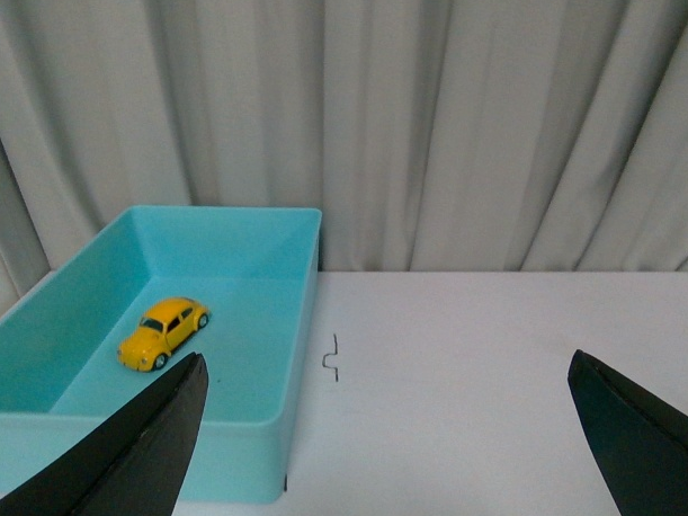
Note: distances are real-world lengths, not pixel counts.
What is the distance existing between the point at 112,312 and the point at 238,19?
1.097ft

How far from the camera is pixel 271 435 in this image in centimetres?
28.0

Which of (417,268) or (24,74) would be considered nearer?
(24,74)

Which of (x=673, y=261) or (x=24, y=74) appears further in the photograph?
(x=673, y=261)

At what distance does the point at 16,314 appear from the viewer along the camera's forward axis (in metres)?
0.363

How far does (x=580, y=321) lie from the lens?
1.828ft

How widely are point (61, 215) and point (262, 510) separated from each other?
1.311 feet

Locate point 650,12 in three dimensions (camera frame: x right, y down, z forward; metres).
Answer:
(0.289, -0.231, 0.425)

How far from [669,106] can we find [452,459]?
40.7cm

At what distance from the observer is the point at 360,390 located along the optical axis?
0.433 meters

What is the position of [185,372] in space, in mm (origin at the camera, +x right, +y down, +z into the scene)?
(-32, 23, 90)

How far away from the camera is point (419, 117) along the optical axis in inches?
18.13

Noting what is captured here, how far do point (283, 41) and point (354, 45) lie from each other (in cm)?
6.9

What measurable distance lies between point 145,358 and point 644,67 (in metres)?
0.573

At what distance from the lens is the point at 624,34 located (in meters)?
0.433

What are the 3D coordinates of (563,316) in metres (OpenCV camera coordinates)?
(0.277, 0.073, 0.566)

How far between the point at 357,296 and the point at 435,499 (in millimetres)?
278

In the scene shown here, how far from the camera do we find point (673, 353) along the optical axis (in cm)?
50.4

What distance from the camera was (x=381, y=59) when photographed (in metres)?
0.426

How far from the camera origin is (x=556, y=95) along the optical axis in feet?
1.568
